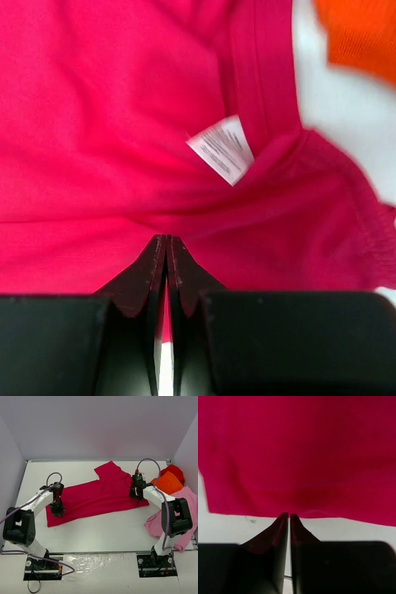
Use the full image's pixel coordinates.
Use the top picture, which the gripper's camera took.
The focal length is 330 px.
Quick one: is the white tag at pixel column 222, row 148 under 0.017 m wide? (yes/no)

no

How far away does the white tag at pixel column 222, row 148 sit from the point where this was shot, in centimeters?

Estimated at 15.8 cm.

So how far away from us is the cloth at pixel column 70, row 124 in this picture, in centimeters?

About 16.9 cm from the camera.

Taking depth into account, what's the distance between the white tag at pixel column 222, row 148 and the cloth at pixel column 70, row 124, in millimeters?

Around 79 mm, point to point.

